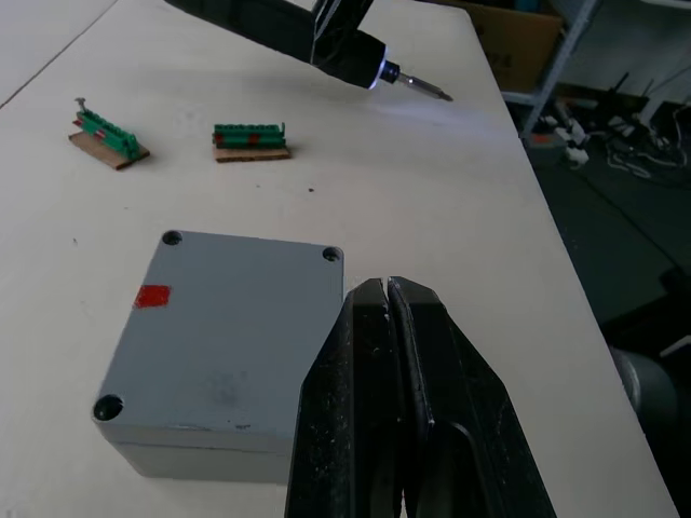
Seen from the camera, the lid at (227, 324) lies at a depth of 0.143 m.
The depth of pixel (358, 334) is 0.071 m.
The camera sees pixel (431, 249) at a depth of 0.255 m.
